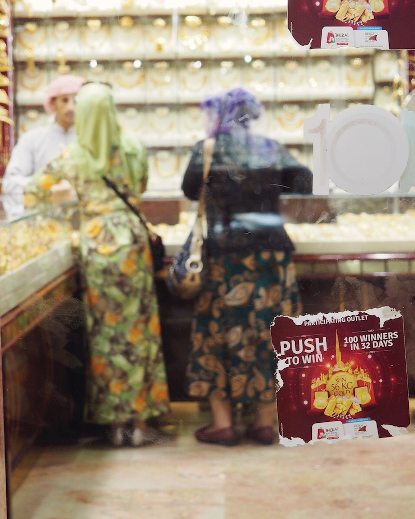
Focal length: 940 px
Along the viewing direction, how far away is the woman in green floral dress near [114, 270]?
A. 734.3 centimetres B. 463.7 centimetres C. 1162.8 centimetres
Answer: B
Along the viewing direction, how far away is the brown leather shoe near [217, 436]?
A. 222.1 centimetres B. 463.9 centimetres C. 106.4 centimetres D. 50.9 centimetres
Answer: B
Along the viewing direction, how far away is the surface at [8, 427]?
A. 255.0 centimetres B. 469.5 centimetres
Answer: B
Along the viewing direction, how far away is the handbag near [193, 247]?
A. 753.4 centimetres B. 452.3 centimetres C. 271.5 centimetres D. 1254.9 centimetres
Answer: B
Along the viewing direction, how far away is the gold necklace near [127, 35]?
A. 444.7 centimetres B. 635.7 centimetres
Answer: A
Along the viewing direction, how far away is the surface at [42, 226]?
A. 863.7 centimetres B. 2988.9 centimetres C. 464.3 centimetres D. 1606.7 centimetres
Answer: C
